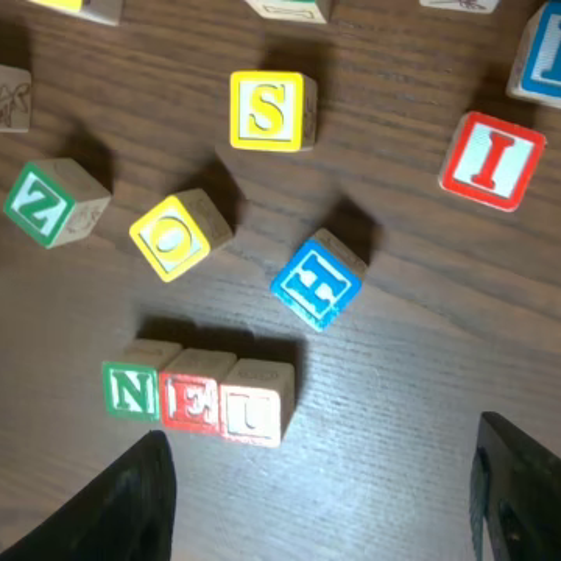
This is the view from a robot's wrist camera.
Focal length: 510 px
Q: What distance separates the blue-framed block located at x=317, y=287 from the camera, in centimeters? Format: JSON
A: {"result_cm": 21.6}
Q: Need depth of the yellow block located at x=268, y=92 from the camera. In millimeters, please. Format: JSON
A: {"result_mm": 198}
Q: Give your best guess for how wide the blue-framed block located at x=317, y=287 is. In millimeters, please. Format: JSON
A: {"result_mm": 30}
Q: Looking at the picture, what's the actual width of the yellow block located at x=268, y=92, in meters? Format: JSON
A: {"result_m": 0.029}
